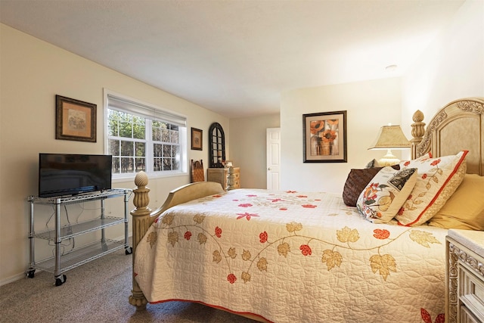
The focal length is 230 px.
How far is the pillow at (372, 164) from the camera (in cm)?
227.3
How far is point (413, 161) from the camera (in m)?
1.73
